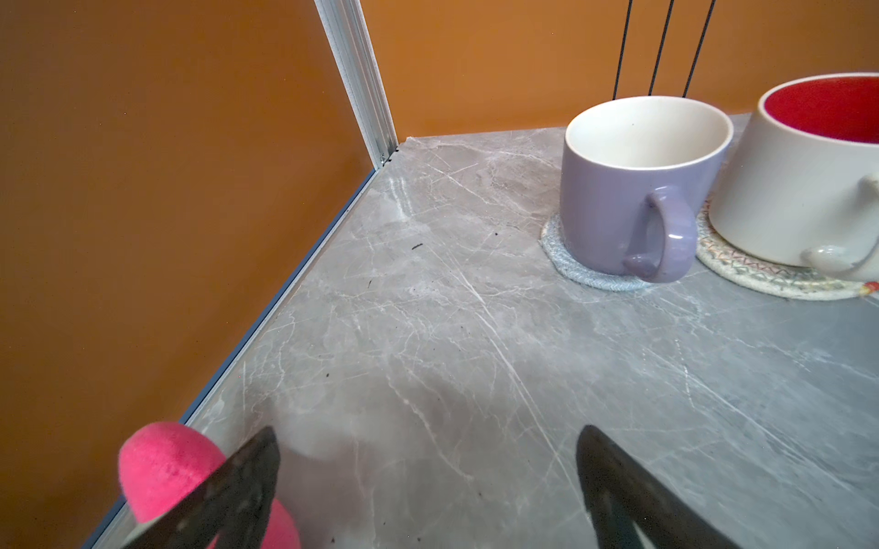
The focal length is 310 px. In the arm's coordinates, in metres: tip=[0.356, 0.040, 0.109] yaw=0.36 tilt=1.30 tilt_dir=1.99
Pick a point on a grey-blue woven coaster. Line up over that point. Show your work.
Grey-blue woven coaster: pixel (570, 271)
Going straight down, the gripper lands at: (462, 518)
Error right in the image ≈ 0.100 m
Error up in the image ≈ 0.140 m
Image right, in the arm's axes = (cos(yaw), sin(yaw)) = (cos(0.36), sin(0.36)) = (0.936, 0.352)
Image up, in the arm's axes = (-sin(yaw), cos(yaw)) = (-0.352, 0.936)
Move = error right · image right + error up · image up = 0.100 · (0.936, 0.352) + 0.140 · (-0.352, 0.936) = (0.044, 0.166) m
New position = tip + move = (0.356, 0.040) + (0.044, 0.166) = (0.400, 0.206) m
Distance to move = √(0.044² + 0.166²) = 0.172 m
Lined up before moving (within 0.02 m)? 0.172 ≥ 0.02, so no
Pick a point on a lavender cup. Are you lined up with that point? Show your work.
Lavender cup: pixel (632, 199)
Going straight down, the gripper lands at: (462, 518)
Error right in the image ≈ 0.118 m
Error up in the image ≈ 0.117 m
Image right, in the arm's axes = (cos(yaw), sin(yaw)) = (cos(0.36), sin(0.36)) = (0.936, 0.352)
Image up, in the arm's axes = (-sin(yaw), cos(yaw)) = (-0.352, 0.936)
Move = error right · image right + error up · image up = 0.118 · (0.936, 0.352) + 0.117 · (-0.352, 0.936) = (0.069, 0.151) m
New position = tip + move = (0.356, 0.040) + (0.069, 0.151) = (0.425, 0.191) m
Distance to move = √(0.069² + 0.151²) = 0.166 m
Lined up (within 0.02 m)? 0.166 ≥ 0.02, so no
